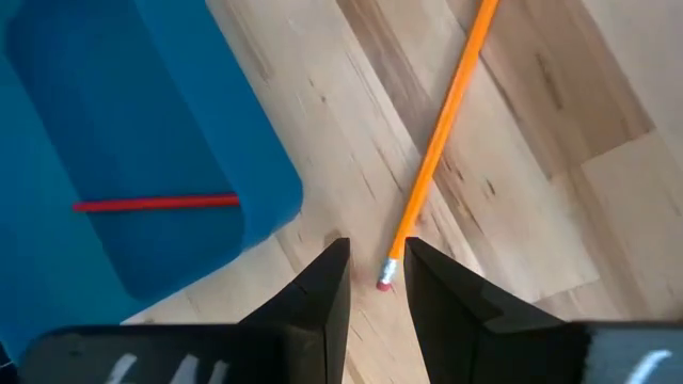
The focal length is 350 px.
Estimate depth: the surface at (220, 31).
Around 19.6 cm.
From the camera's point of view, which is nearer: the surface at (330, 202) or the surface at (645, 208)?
The surface at (645, 208).
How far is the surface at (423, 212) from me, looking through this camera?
Around 17.3 cm.
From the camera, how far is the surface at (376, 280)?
Around 18.6 cm.
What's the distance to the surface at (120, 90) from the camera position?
Around 23.2 cm.
